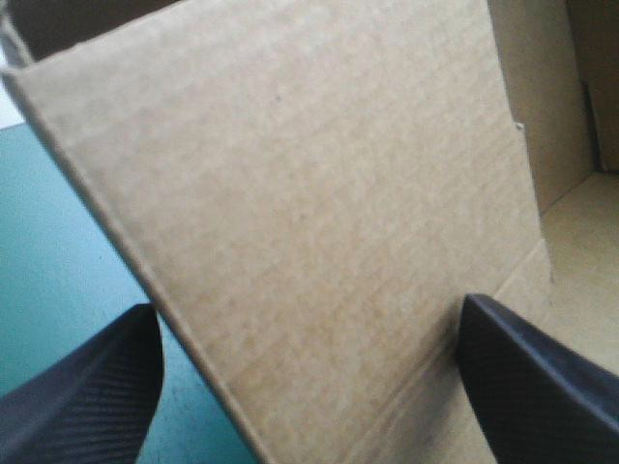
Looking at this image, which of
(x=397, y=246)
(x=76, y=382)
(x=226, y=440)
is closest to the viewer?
(x=76, y=382)

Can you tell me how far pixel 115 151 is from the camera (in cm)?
7.2

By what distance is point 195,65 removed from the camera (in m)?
0.079

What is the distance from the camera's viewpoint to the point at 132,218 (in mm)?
74

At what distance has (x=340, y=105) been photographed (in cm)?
9.8

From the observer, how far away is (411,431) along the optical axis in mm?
116

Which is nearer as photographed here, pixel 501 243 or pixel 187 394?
pixel 501 243

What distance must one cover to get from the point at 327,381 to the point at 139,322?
43 millimetres

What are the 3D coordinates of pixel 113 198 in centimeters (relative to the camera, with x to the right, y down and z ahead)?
(-2.9, -0.1, 7.3)

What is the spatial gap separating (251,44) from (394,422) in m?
0.089

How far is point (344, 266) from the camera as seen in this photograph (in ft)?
0.330

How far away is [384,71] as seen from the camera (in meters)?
0.104

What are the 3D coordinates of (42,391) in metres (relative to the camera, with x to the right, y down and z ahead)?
(-0.043, 0.030, 0.079)

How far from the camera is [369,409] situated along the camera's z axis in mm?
107

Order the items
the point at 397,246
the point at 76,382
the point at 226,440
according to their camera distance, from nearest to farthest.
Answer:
the point at 76,382 < the point at 397,246 < the point at 226,440

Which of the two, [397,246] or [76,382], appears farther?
[397,246]

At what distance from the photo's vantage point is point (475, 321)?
108mm

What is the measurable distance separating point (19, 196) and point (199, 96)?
44.8 cm

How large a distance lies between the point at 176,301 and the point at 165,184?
0.019 m

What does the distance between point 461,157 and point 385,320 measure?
0.046 meters

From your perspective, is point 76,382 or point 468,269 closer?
point 76,382

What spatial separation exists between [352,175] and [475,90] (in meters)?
0.048

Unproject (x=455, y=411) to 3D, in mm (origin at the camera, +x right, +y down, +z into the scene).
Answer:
(39, 53, 127)
